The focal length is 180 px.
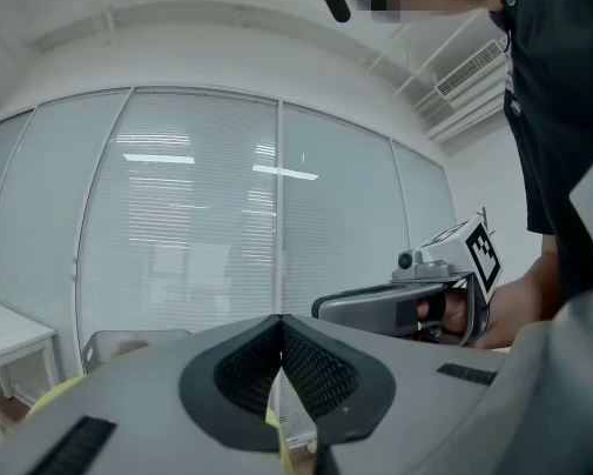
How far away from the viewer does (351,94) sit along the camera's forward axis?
4.679ft

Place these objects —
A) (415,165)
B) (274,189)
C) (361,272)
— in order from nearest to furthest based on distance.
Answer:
(274,189), (361,272), (415,165)

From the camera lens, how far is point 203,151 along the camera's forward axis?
2.845 ft

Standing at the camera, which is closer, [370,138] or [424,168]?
[370,138]

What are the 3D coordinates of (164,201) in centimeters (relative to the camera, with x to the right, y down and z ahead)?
(-67.4, -18.1, 75.9)

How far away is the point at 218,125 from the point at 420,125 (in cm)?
248.6

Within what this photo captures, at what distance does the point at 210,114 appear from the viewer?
2.987 ft

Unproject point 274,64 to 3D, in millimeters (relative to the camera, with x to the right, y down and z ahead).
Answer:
(-164, -1526, 1156)

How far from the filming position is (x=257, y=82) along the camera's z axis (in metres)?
1.06

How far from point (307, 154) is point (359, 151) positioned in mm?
500

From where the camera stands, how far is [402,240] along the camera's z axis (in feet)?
4.26

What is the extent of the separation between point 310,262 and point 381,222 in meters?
0.64

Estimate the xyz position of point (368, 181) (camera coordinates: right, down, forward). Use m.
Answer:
(0.545, -0.415, 1.262)

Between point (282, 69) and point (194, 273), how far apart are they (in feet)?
5.67

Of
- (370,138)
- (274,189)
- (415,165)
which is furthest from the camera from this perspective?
(415,165)

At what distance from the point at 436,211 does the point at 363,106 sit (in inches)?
50.49

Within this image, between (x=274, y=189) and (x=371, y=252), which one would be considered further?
(x=371, y=252)

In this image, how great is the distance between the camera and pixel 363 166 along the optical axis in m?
1.27

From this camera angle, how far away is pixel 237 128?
3.151 feet

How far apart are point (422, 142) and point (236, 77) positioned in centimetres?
211.8

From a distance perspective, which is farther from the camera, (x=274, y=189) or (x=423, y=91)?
(x=423, y=91)

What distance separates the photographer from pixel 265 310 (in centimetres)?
86.5

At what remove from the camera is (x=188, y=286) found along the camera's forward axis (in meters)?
0.75
